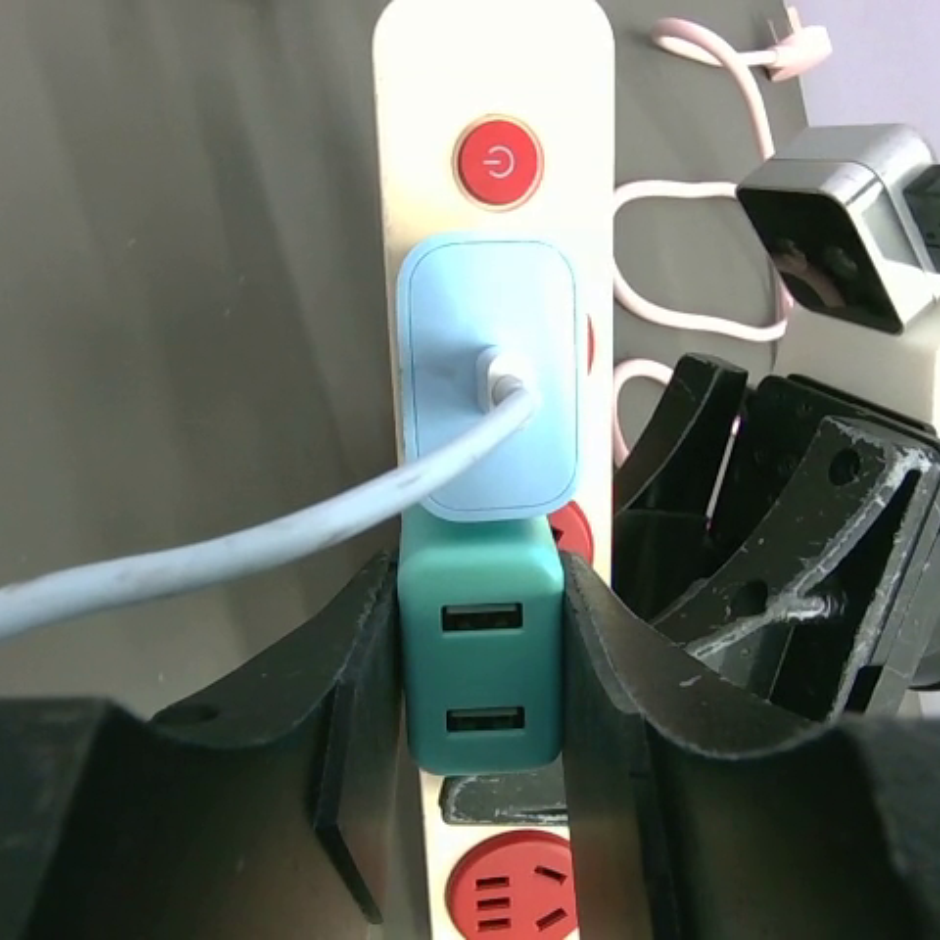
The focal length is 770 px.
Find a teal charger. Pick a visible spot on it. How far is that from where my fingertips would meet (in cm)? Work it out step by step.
Where the fingertips would meet: at (481, 570), depth ≈ 14.9 cm
Teal charger: at (480, 586), depth ≈ 11.9 cm
Forward = object depth - fingertip depth = 11.9 - 14.9 = -3.0 cm
Right of the fingertips ≈ 0.0 cm
Down from the fingertips ≈ -0.1 cm
Straight-line distance = sqrt(forward^2 + right^2 + down^2) = sqrt((-3.0)^2 + 0.0^2 + (-0.1)^2) = 3.0 cm
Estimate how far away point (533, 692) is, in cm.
12.4
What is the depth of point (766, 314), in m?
0.432
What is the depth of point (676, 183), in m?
0.372
